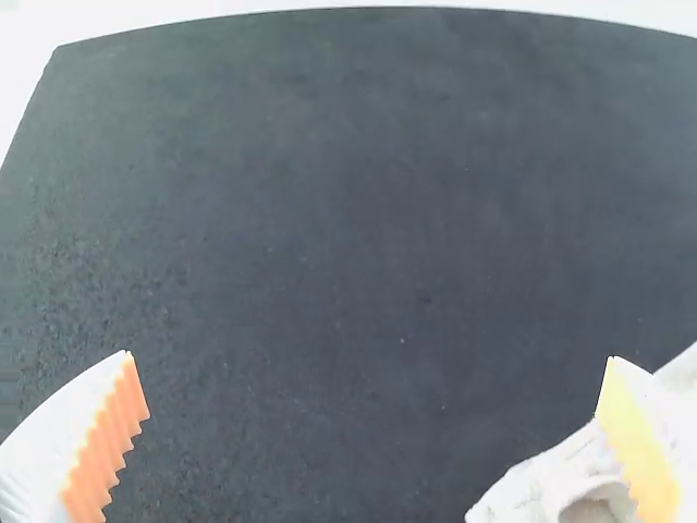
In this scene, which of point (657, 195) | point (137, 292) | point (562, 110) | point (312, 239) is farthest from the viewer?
point (562, 110)

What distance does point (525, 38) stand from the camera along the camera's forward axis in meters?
0.628

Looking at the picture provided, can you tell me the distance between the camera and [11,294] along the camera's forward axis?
348 millimetres

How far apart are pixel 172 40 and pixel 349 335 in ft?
1.379

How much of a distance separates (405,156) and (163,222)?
0.629ft

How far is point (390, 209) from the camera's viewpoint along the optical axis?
0.421m

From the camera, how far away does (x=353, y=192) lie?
1.412 feet

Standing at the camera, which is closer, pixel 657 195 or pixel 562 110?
pixel 657 195

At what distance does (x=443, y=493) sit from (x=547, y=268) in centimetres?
17.7

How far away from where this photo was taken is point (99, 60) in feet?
1.809

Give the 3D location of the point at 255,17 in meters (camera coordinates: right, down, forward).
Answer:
(-0.136, -0.288, 0.614)

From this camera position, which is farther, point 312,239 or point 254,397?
point 312,239

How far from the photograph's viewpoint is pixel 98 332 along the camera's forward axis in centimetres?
33.7

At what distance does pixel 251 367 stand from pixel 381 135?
0.763 feet

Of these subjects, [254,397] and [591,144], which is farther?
[591,144]

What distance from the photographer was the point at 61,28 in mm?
596

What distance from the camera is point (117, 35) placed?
23.30 inches

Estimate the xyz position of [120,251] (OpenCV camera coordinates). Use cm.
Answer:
(-17.5, -1.5, 38.0)

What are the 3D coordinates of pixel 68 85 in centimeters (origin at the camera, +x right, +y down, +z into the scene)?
(-32.1, -19.5, 52.0)

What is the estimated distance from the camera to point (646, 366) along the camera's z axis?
1.137ft

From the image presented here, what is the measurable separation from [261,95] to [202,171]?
0.367ft

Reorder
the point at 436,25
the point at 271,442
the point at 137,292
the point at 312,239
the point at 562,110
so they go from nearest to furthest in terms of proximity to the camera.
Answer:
the point at 271,442, the point at 137,292, the point at 312,239, the point at 562,110, the point at 436,25

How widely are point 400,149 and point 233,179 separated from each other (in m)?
0.132
